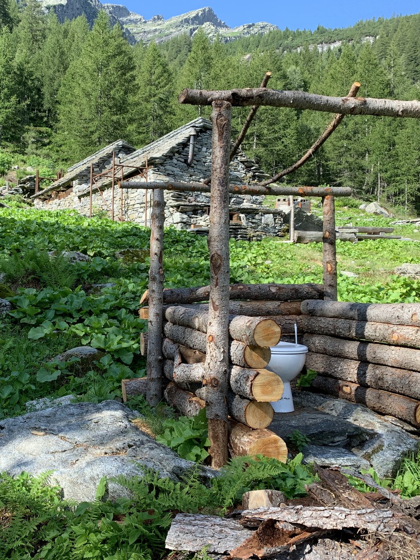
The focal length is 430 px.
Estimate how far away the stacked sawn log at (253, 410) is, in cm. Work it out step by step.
Edges: (227, 404), (273, 416)
True size ~ 35.5 cm
Size in the image = sqrt((273 - 227)**2 + (416 - 404)**2) = 48 px
Depth = focal length * true size / size in the image = 430 * 35.5 / 48 = 318.0 cm
